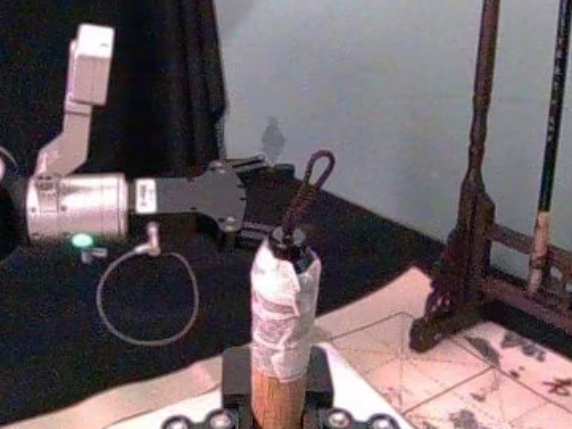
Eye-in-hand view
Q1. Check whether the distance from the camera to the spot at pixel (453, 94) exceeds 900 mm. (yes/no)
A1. No.

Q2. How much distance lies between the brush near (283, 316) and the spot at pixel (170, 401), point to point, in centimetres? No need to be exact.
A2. 39

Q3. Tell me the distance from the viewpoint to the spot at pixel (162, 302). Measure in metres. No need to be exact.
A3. 0.63

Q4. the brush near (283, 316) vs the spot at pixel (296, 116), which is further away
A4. spot at pixel (296, 116)

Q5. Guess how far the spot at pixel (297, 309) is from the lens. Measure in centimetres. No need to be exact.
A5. 13

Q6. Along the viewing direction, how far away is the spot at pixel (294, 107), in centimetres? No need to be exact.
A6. 93

